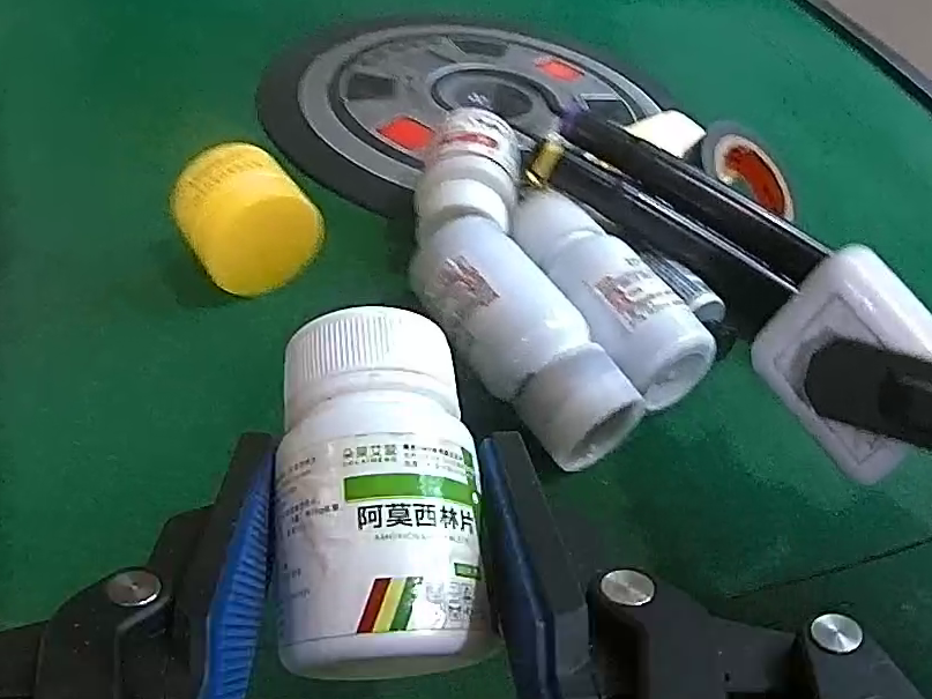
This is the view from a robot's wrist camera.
(1) Is the yellow cap at x=245, y=235 narrow enough to fit between gripper fingers that open to 7.2 centimeters?
Solution: yes
(2) Seen from the camera, does the round grey hub have to move closer or farther to get over to the white pill bottle?
Solution: closer
(3) Direction in the image for moving the white adapter to the white pill bottle? Answer up or down.
Solution: down
(4) In the camera view, which way is the round grey hub from the yellow cap at x=245, y=235: left or right?
Solution: right
(5) If the white pill bottle were pushed to the yellow cap at x=245, y=235, would it move closer to the viewer or farther from the viewer?
Solution: farther
(6) In the wrist camera image, which vertical direction is the round grey hub from the white pill bottle? Reply with down or up.
Solution: up
